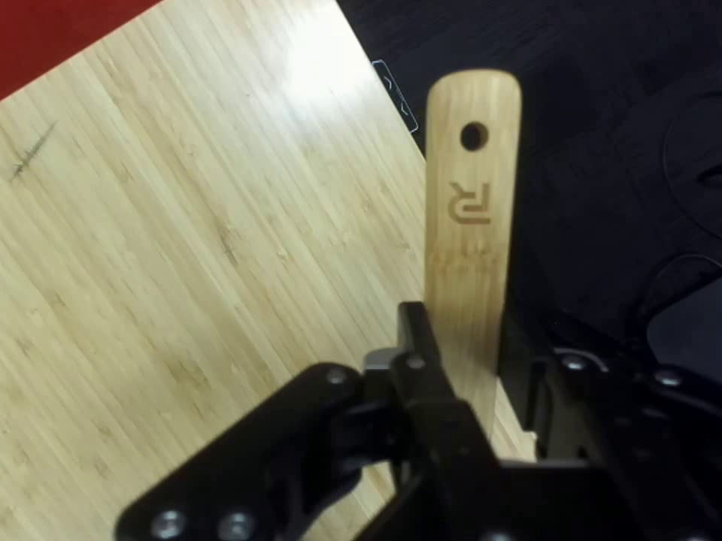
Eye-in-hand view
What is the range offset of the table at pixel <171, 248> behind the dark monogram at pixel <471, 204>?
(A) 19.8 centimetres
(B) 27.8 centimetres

A

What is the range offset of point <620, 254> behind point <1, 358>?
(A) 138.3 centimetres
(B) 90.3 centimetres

B

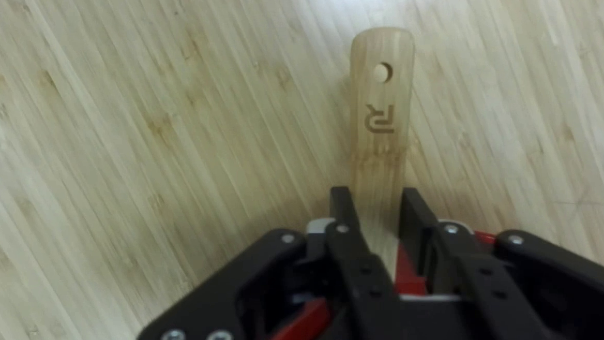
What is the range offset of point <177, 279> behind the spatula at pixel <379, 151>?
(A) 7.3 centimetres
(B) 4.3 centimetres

A

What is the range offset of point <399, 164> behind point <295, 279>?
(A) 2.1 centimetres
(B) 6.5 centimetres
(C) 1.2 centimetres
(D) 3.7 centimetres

D

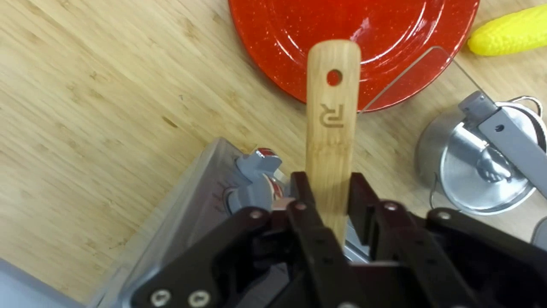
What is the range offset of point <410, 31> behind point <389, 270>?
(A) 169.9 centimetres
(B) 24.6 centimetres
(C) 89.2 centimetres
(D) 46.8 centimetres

B

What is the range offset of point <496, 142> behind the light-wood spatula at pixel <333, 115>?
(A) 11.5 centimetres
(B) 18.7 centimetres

A

